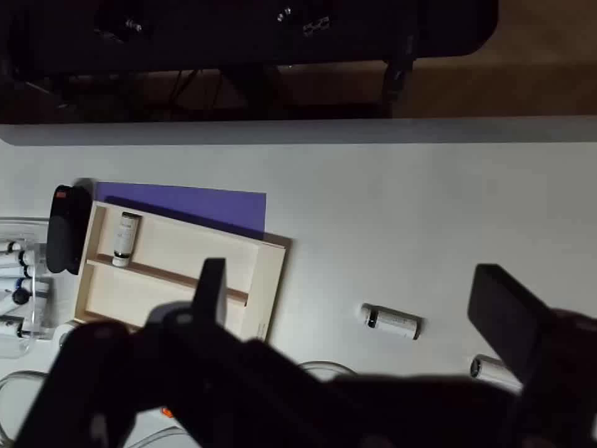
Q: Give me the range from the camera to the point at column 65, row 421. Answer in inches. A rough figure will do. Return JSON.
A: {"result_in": 3}
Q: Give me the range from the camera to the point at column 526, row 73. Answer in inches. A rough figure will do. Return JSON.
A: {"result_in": 53}
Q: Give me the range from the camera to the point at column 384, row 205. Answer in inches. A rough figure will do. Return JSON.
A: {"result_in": 24}
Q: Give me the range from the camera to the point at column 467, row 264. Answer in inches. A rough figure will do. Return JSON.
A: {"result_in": 24}
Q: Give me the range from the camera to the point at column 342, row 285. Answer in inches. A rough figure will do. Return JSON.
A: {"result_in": 25}
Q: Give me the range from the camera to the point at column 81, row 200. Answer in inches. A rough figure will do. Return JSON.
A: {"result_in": 26}
